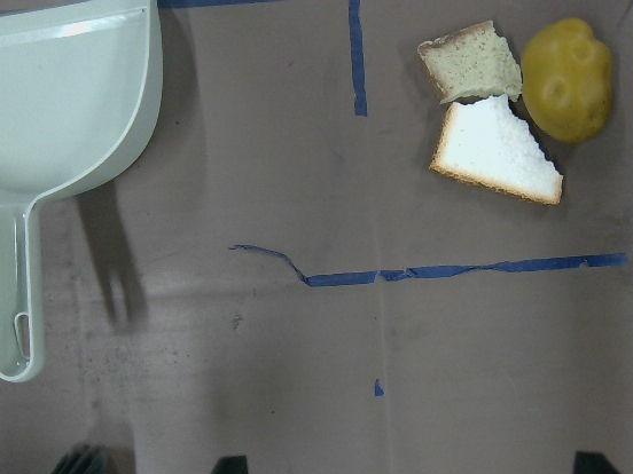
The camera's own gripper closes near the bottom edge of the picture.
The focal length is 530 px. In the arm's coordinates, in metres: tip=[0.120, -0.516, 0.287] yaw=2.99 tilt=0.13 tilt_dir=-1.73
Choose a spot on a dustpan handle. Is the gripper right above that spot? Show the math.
Dustpan handle: pixel (21, 298)
Spot straight below the gripper: (385, 349)
Gap right in the picture ~ -0.259 m
Gap up in the picture ~ 0.052 m
Picture right, in the arm's axes = (cos(yaw), sin(yaw)) = (cos(2.99), sin(2.99)) = (-0.989, 0.151)
Picture up, in the arm's axes = (-sin(yaw), cos(yaw)) = (-0.151, -0.989)
Move = gap right * picture right + gap up * picture up = -0.259 * (-0.989, 0.151) + 0.052 * (-0.151, -0.989) = (0.248, -0.091) m
Target = tip + move = (0.120, -0.516) + (0.248, -0.091) = (0.368, -0.607) m
Length of the move = sqrt(0.248**2 + (-0.091)**2) = 0.264 m
Lined up (within 0.02 m)? 0.264 >= 0.02, so no
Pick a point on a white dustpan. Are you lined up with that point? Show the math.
White dustpan: pixel (83, 63)
Spot straight below the gripper: (385, 349)
Gap right in the picture ~ -0.243 m
Gap up in the picture ~ 0.243 m
Picture right, in the arm's axes = (cos(yaw), sin(yaw)) = (cos(2.99), sin(2.99)) = (-0.989, 0.151)
Picture up, in the arm's axes = (-sin(yaw), cos(yaw)) = (-0.151, -0.989)
Move = gap right * picture right + gap up * picture up = -0.243 * (-0.989, 0.151) + 0.243 * (-0.151, -0.989) = (0.204, -0.277) m
Target = tip + move = (0.120, -0.516) + (0.204, -0.277) = (0.324, -0.793) m
Length of the move = sqrt(0.204**2 + (-0.277)**2) = 0.344 m
Lined up (within 0.02 m)? 0.344 >= 0.02, so no
